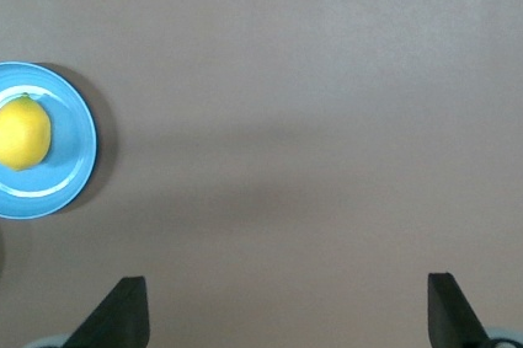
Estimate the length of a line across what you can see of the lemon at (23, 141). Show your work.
Real span ≈ 7.7 cm
Endpoints: (5, 105), (35, 164)
Span in the image = √((35 - 5)² + (164 - 105)²) = 66 px
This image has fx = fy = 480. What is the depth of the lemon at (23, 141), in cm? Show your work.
Depth = focal length · real span / span in the image = 480 · 7.7 / 66 = 56.0 cm
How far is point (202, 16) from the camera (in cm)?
59.8
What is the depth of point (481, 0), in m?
0.59
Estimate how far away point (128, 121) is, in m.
0.61
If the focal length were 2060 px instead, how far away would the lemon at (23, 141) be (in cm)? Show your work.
Depth = focal length · real span / span in the image = 2060 · 7.7 / 66 = 240.3 cm
